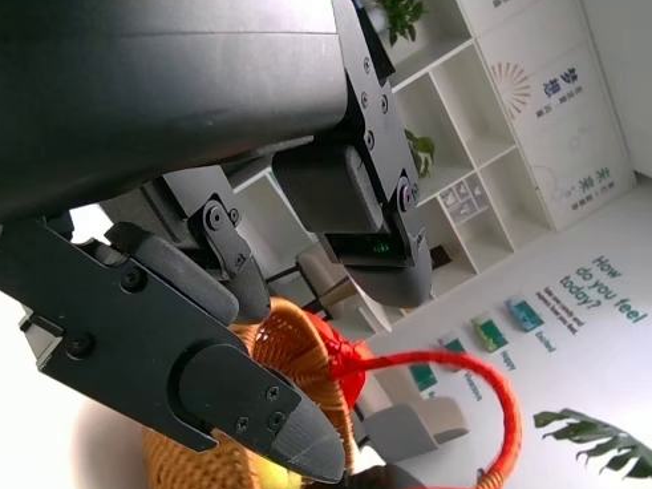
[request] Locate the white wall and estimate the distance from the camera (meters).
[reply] (651, 229), 3.55 m
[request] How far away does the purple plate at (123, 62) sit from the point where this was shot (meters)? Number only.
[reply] No purple plate in view.
